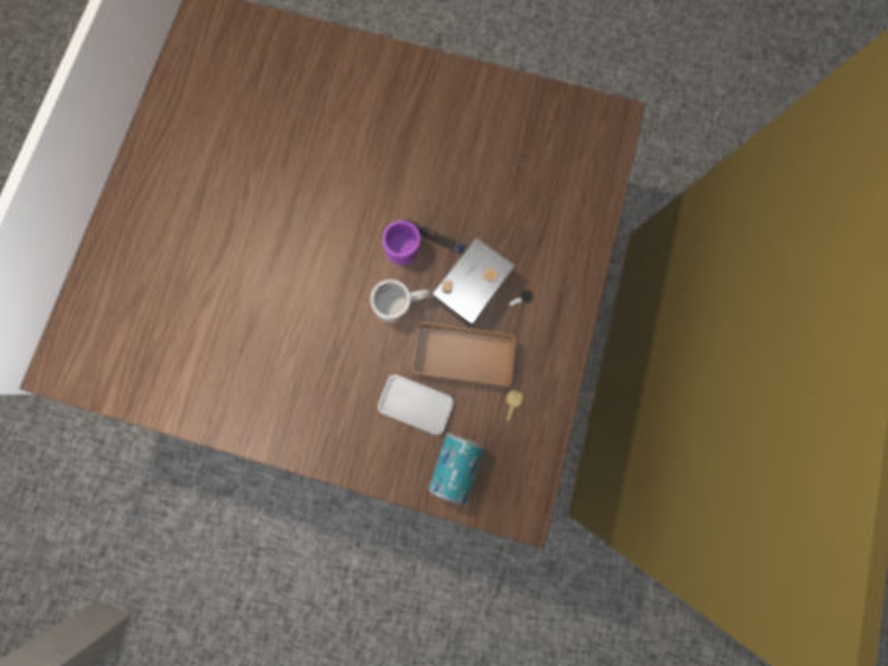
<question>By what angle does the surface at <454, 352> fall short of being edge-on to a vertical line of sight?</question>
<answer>90°</answer>
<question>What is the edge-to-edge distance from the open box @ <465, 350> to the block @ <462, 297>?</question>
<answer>0.9 cm</answer>
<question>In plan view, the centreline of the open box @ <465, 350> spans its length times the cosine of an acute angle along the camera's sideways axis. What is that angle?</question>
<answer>7°</answer>
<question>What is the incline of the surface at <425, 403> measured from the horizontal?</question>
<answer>0°</answer>
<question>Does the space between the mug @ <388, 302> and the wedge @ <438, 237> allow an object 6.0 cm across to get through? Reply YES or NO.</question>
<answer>YES</answer>
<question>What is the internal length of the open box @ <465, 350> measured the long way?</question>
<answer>18.4 cm</answer>
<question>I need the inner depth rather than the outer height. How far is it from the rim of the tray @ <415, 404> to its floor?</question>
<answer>1.0 cm</answer>
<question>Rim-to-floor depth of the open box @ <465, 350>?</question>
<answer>4.2 cm</answer>
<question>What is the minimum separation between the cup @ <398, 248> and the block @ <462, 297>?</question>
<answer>7.8 cm</answer>
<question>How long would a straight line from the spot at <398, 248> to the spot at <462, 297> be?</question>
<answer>17.9 cm</answer>
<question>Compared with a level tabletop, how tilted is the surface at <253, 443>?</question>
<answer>0°</answer>
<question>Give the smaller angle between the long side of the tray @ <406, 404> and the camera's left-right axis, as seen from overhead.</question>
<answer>21°</answer>
